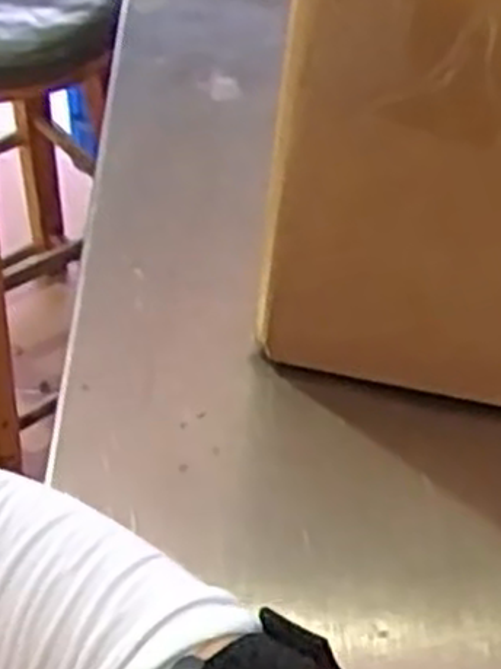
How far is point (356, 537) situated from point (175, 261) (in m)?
0.14

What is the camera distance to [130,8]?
56.9 cm

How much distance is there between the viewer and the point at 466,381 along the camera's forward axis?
406 millimetres

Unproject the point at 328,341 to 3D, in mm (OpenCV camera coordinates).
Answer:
(30, 3, 406)

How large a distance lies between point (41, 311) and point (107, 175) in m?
1.03

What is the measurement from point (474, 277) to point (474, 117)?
2.58 inches

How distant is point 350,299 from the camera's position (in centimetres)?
38.7

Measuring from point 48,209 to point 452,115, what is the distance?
1138 mm

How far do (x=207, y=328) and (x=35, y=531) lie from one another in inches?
6.20

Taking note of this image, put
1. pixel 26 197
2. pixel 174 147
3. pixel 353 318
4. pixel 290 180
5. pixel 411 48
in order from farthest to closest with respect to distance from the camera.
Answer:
pixel 26 197 > pixel 174 147 > pixel 353 318 > pixel 290 180 > pixel 411 48

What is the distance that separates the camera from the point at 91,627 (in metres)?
0.27

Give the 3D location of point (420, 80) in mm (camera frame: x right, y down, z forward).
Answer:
(48, -72, 309)

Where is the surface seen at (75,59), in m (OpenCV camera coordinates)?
(-0.152, -0.237, 0.937)

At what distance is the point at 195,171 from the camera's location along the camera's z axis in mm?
503

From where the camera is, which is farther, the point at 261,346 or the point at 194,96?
the point at 194,96

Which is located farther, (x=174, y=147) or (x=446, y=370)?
(x=174, y=147)

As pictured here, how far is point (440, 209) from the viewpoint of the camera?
34.5 centimetres

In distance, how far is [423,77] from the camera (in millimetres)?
308

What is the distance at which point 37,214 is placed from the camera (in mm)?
1415

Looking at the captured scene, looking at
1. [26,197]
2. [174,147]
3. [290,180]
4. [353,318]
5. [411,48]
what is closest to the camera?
[411,48]

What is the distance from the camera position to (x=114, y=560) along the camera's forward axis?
0.29 meters

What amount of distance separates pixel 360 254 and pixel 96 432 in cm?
12.1
